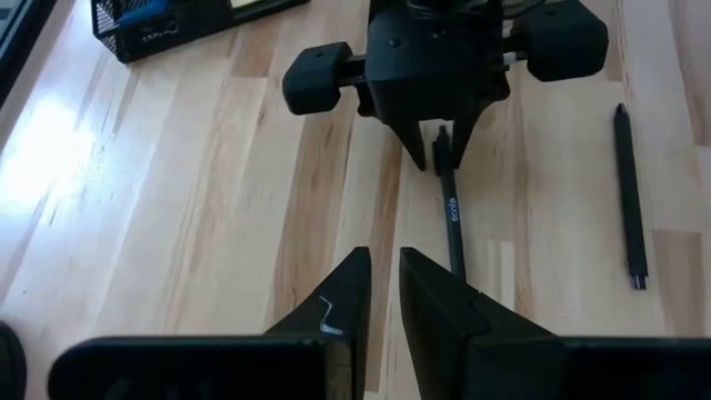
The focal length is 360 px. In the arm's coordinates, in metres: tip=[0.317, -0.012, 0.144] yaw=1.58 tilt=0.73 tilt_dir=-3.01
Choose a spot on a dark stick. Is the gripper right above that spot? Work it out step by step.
Dark stick: pixel (623, 126)
Where the gripper would land: (399, 310)
Offset right in the picture ≈ 0.180 m
Offset up in the picture ≈ 0.133 m
Picture right, in the arm's axes = (cos(yaw), sin(yaw)) = (cos(1.58), sin(1.58)) = (-0.009, 1.000)
Picture up, in the arm's axes = (-sin(yaw), cos(yaw)) = (-1.000, -0.009)
Move = offset right × picture right + offset up × picture up = 0.180 × (-0.009, 1.000) + 0.133 × (-1.000, -0.009) = (-0.135, 0.179) m
New position = tip + move = (0.317, -0.012) + (-0.135, 0.179) = (0.182, 0.167) m
Length of the move = √((-0.135)² + 0.179²) = 0.224 m
Lined up (within 0.02 m)? 0.224 ≥ 0.02, so no
